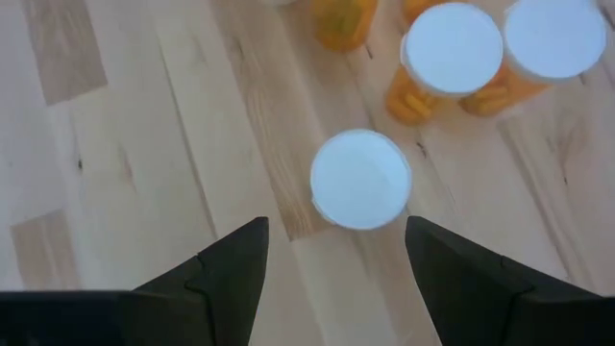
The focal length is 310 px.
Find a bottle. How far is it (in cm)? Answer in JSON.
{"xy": [342, 15], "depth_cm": 18.4}
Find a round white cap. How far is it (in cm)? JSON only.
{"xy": [553, 28], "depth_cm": 14.4}
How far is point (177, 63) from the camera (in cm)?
21.9
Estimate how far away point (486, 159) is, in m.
0.20
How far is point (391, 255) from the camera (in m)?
0.20
